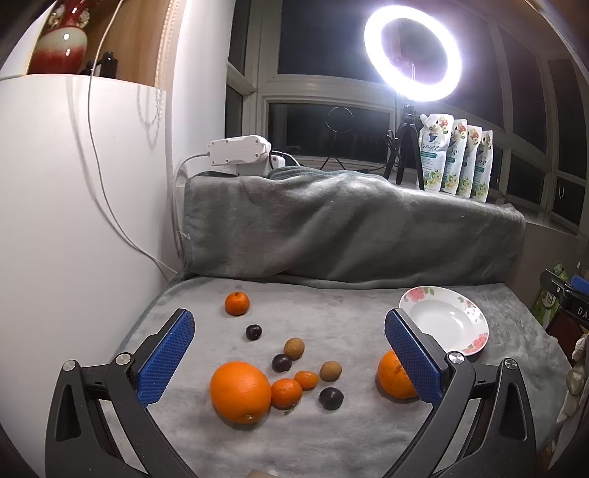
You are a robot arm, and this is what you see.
> depth from camera for the spot at pixel (313,228)
A rough figure will do. Say it as you would aloud.
Thirty-nine centimetres
> distance camera the spot at pixel (177,339)
A rough figure will do. Say it as you would aloud.
Nine centimetres
> Determine whether the spot at pixel (185,217) or the spot at pixel (337,160) is closer to the camera.
The spot at pixel (185,217)
